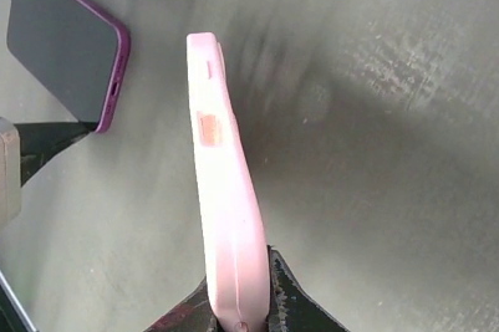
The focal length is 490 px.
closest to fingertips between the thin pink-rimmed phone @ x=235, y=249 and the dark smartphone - The thin pink-rimmed phone
